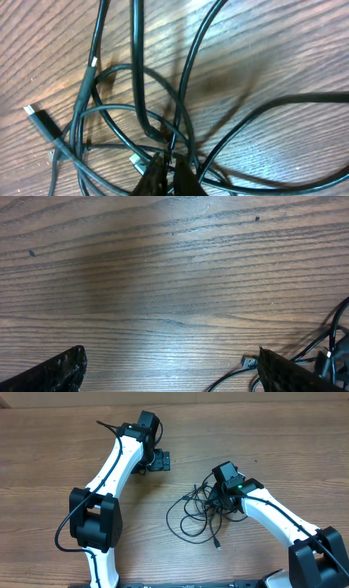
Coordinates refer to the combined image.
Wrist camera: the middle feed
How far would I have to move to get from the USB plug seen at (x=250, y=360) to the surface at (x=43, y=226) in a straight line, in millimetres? 254 mm.
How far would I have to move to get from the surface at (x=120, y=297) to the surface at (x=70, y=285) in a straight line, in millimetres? 47 mm.
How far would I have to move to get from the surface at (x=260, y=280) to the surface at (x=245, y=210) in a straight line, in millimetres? 70 mm.
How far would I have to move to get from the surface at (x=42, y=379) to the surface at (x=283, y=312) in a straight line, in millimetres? 214 mm.
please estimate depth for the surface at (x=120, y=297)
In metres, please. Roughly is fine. 0.17 m.
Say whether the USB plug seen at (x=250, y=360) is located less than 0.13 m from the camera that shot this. No.
